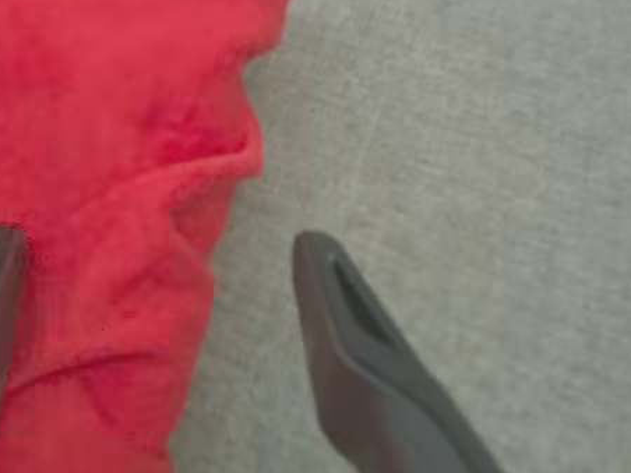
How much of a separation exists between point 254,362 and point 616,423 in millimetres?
62

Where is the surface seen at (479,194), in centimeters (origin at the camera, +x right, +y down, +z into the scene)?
(3.3, -0.9, 15.1)

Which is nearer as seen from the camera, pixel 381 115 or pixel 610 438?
pixel 610 438

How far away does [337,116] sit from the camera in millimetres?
156

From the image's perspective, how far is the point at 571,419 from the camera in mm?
129

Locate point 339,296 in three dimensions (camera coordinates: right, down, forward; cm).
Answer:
(0.3, 0.8, 9.7)

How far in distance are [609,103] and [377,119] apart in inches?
2.19

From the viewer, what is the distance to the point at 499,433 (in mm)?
125

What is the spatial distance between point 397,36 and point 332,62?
0.063ft

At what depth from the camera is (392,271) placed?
0.138 metres

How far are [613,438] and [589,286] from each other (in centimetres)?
2.9

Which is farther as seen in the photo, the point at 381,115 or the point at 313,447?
the point at 381,115

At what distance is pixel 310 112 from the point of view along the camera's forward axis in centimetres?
15.6

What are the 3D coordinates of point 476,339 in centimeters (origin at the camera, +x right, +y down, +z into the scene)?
(2.8, 1.8, 13.4)

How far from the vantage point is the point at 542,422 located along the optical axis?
5.04 inches

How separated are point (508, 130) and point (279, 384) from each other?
0.080 metres

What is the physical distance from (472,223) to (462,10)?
2.65 inches

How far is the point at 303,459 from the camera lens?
11.6cm

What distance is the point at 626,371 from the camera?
137 millimetres

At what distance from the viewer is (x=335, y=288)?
0.098 meters
